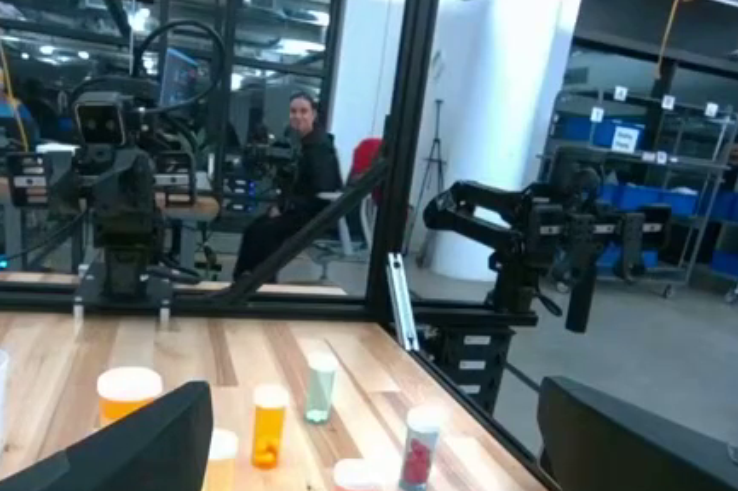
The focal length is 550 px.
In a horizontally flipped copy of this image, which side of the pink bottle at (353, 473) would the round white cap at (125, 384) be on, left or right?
right
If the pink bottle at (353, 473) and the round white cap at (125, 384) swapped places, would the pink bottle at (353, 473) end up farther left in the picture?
yes
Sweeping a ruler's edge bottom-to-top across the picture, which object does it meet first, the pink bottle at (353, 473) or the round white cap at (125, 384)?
the pink bottle
